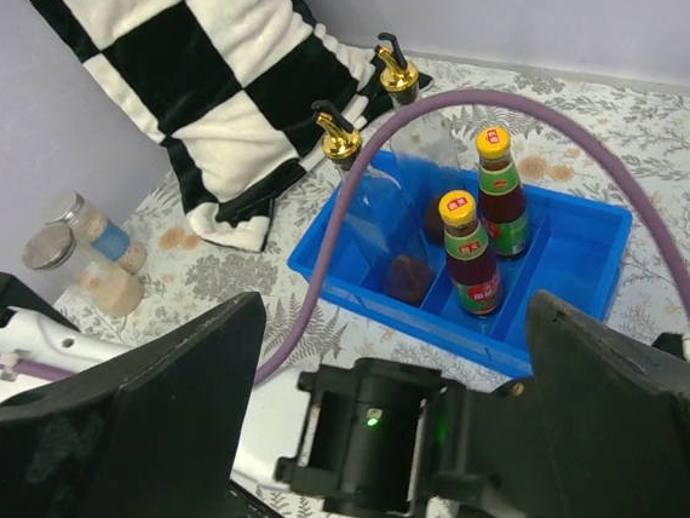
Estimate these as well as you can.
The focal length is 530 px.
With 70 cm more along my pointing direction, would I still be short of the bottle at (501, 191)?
No.
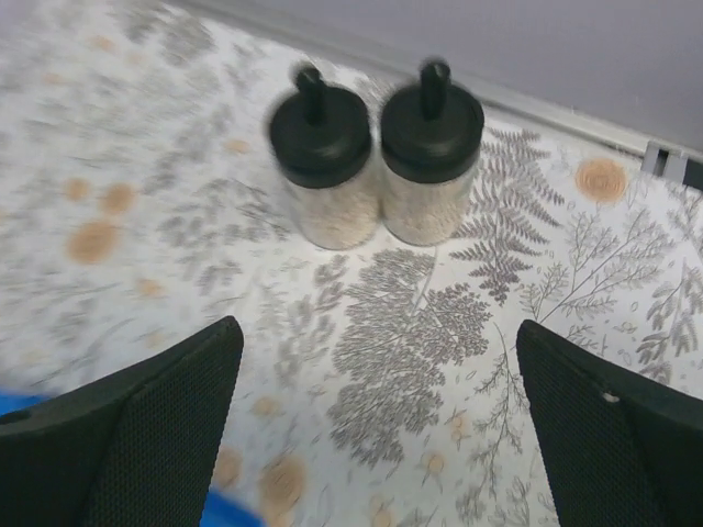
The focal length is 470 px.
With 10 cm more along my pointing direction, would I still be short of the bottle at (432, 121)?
Yes.
